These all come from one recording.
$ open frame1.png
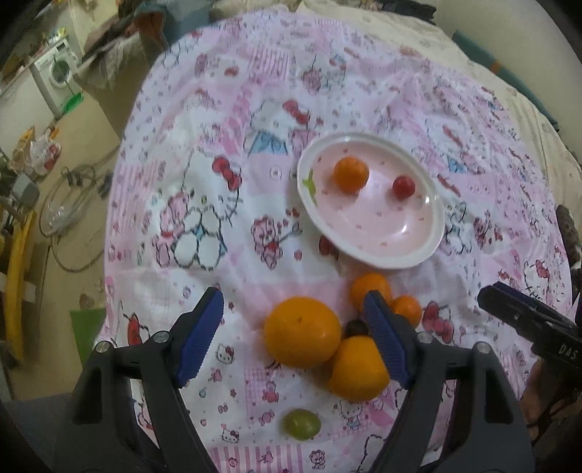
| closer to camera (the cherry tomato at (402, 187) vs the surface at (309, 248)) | The surface at (309, 248). |
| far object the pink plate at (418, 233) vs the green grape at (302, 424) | The pink plate. |
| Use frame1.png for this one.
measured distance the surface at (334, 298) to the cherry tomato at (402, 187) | 0.170 meters. |
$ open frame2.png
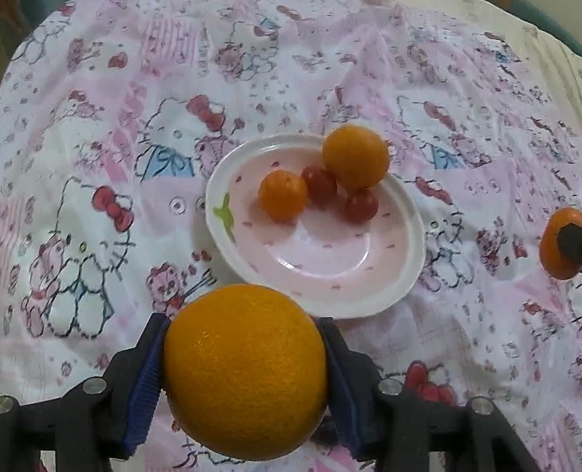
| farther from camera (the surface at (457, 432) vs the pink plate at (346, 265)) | The pink plate at (346, 265). |
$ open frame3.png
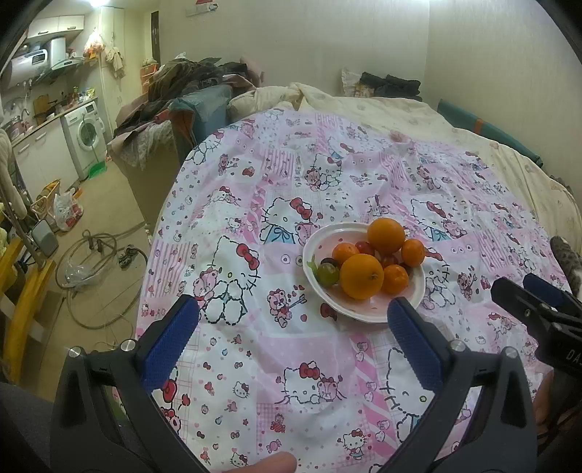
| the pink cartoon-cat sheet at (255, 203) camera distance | 0.426 meters. |
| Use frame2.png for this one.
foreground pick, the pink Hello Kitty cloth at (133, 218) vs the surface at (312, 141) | The pink Hello Kitty cloth at (133, 218). |
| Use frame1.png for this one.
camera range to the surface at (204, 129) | 0.250 meters. |
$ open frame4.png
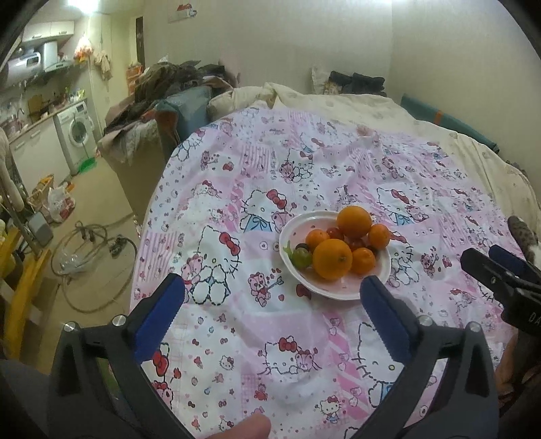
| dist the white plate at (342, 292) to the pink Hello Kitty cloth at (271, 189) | 0.276 meters. |
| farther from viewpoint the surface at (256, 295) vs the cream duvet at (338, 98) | The cream duvet at (338, 98). |
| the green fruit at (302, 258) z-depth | 0.308 meters. |
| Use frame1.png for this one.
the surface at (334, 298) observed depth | 0.212 meters. |
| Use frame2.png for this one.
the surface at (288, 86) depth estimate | 0.378 meters. |
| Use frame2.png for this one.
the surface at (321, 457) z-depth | 0.194 meters. |
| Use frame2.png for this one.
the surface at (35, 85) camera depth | 0.273 meters. |
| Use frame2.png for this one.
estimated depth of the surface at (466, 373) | 0.237 meters. |
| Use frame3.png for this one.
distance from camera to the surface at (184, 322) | 0.088 meters. |
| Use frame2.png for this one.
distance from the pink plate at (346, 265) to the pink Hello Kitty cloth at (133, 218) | 0.186 meters. |
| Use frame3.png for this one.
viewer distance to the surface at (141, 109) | 0.636 meters. |
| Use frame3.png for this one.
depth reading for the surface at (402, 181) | 0.533 meters. |
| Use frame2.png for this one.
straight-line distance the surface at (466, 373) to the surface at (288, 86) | 0.366 meters. |
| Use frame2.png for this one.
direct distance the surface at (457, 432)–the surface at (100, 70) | 0.466 meters. |
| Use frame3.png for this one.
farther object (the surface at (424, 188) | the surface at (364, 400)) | The surface at (424, 188). |
